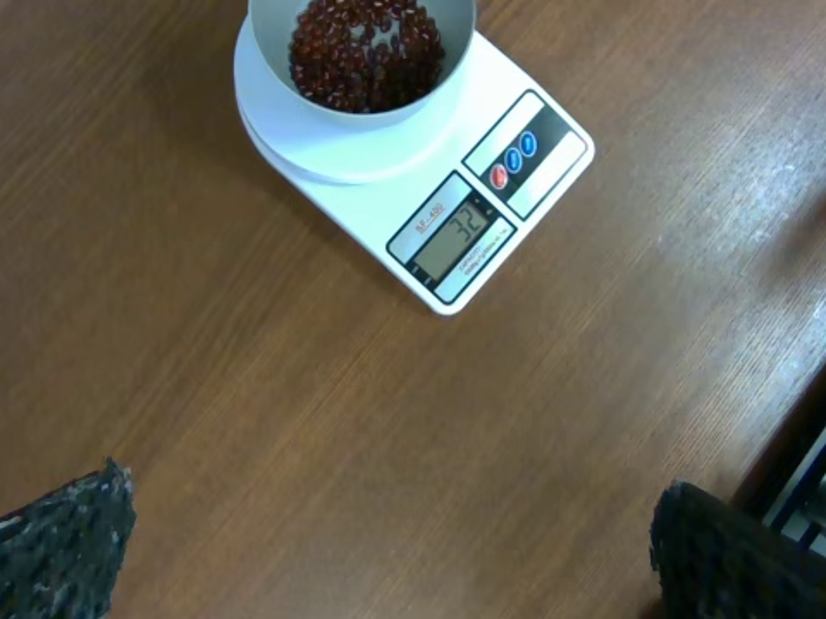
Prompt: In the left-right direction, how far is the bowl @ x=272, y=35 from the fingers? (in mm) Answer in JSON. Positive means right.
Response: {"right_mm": -74}

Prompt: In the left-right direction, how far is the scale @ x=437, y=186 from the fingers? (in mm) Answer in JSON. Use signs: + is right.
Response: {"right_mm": 22}

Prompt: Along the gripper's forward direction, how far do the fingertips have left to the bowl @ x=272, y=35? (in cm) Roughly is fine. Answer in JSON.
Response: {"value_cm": 28}

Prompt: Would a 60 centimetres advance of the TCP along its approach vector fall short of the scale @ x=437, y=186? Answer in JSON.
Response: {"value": false}

